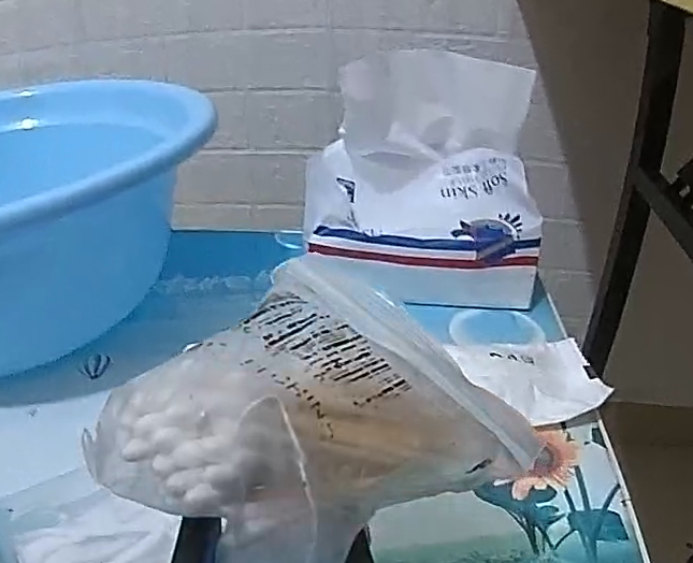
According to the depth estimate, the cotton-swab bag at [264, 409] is 10.9 centimeters from the camera.
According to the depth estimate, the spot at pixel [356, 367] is 11.9 centimeters from the camera.
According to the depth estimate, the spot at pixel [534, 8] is 69.5 centimeters from the camera.
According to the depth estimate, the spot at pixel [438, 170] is 34.7 centimeters from the camera.
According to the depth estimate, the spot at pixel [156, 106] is 36.6 centimeters from the camera.
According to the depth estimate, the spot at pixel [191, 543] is 9.5 centimeters from the camera.
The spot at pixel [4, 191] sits 39.2 centimeters from the camera.
